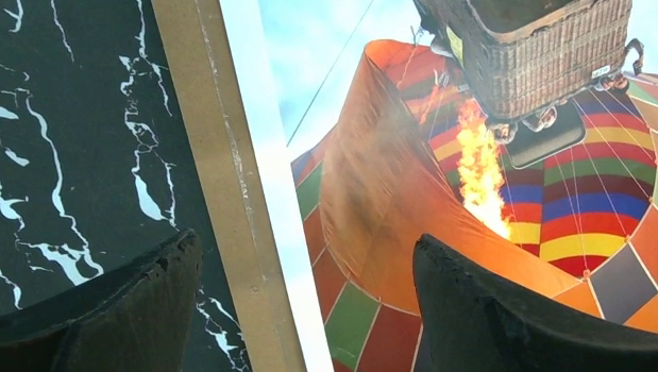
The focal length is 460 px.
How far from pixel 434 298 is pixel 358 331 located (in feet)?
0.526

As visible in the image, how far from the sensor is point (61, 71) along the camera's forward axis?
0.200m

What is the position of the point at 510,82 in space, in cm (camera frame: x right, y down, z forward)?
(8.7, -5.0, 22.4)

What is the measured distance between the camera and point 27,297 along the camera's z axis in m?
0.244

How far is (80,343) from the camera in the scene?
0.071 metres

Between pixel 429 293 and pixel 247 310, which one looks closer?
pixel 429 293

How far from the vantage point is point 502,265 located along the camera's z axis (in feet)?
0.877

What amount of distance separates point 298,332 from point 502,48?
0.613 ft

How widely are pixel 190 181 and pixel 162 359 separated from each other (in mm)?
130

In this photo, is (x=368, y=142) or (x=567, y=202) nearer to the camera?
(x=368, y=142)

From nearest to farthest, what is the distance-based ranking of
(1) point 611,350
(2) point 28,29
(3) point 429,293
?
(1) point 611,350
(3) point 429,293
(2) point 28,29

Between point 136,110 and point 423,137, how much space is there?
13.9 cm

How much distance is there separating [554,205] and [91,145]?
242mm

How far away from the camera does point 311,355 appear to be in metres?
0.276

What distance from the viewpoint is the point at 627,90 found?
0.764ft

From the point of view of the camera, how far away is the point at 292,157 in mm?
226

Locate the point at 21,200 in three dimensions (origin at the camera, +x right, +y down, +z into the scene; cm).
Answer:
(-15.3, 0.7, 22.2)

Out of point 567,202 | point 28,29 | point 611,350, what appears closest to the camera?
point 611,350

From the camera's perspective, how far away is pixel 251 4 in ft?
0.643

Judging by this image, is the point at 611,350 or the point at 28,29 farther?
the point at 28,29

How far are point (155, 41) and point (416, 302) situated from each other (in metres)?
0.197

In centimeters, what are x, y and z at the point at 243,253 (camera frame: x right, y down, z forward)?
(-4.5, 3.6, 24.5)

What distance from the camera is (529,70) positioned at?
222 mm
